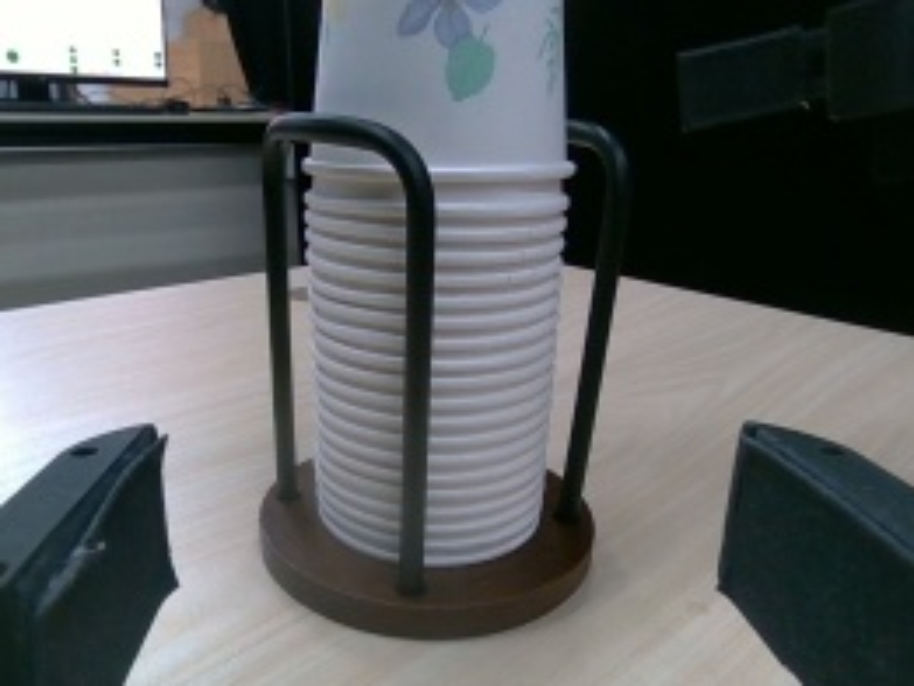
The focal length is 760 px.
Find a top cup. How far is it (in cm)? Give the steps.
Location: (439, 68)
Opposite edges: (316, 85), (562, 85)
Size in the image = 562 − 316 = 246 px
Real size ≈ 6.1 cm
Depth = focal length × real size / size in the image = 760 × 6.1 / 246 = 18.8 cm
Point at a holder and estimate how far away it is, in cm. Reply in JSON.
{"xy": [478, 600], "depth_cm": 20.5}
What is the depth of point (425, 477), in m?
0.195
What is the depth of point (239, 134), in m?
1.690
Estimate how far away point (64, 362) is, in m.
0.405
